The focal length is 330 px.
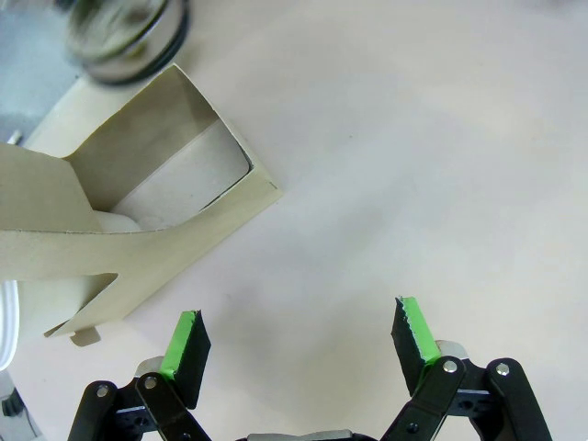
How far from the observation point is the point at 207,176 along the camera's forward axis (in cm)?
25.8

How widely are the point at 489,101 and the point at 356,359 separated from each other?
234 millimetres

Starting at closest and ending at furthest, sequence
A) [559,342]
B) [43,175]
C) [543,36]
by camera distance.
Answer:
[43,175]
[559,342]
[543,36]

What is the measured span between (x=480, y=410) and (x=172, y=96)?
0.223 m

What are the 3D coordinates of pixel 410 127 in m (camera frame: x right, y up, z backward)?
(0.090, 0.076, -0.239)

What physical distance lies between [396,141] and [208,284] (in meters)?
0.182

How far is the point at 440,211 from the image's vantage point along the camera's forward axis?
23.1 cm

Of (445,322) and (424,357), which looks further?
(445,322)

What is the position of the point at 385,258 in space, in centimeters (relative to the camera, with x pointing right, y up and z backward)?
(6.6, -2.4, -23.4)

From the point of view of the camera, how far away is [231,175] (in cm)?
25.6

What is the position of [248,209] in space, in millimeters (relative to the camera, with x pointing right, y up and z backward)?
(-30, 11, -223)

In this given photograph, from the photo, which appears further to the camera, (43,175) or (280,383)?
(280,383)

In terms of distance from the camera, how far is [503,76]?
0.231 metres

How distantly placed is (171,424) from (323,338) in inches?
6.82

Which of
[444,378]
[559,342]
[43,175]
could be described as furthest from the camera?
[559,342]

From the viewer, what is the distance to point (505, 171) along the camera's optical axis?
0.226 meters

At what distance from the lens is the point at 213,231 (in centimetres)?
21.7

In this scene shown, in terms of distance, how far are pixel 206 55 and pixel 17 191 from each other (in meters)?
0.223

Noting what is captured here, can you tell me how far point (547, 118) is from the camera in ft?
0.729

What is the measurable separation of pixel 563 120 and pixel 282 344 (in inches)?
12.33

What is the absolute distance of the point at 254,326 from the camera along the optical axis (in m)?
0.243

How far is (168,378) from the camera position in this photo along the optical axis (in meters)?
0.095

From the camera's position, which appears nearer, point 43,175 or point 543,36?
point 43,175
